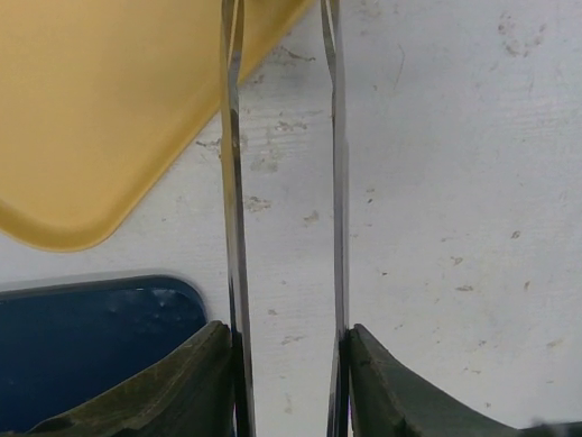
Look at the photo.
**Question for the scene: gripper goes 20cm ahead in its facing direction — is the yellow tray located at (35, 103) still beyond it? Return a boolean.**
False

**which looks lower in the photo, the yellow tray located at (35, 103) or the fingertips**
The fingertips

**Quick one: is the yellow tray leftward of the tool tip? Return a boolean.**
True

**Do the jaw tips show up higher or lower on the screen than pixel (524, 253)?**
Lower

